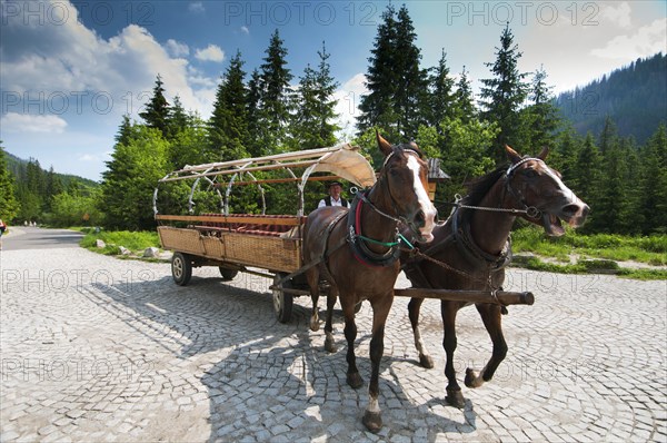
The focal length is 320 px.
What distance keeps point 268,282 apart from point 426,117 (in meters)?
19.6

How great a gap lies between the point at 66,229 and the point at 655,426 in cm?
5462

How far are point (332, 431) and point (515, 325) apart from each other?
4084 millimetres

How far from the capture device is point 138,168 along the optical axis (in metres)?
21.9

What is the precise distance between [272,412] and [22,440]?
2104mm

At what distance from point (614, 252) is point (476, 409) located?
14.0m

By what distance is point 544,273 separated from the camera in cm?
1005

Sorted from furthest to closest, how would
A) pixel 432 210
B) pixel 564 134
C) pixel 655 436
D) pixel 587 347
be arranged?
pixel 564 134 → pixel 587 347 → pixel 655 436 → pixel 432 210

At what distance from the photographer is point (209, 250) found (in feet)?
22.0

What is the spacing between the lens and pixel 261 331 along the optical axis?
16.8ft

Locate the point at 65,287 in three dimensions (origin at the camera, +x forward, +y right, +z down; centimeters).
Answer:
(813, -684, 168)

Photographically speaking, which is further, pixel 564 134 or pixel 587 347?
pixel 564 134

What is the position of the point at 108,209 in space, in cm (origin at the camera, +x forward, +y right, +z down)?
(2389, -1684, -87)

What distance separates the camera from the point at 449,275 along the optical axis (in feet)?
10.9

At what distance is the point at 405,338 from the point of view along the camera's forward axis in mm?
4887

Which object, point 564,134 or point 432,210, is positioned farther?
point 564,134

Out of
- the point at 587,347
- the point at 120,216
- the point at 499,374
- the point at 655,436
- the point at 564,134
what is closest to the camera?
the point at 655,436

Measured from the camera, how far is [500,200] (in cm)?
296

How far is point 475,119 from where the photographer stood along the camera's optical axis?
20.6 m

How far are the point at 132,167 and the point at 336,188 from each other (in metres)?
22.0

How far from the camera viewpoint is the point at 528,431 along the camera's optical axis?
2.85 metres

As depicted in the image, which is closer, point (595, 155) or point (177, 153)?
point (177, 153)

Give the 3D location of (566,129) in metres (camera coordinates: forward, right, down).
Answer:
(26.20, 19.11, -7.52)
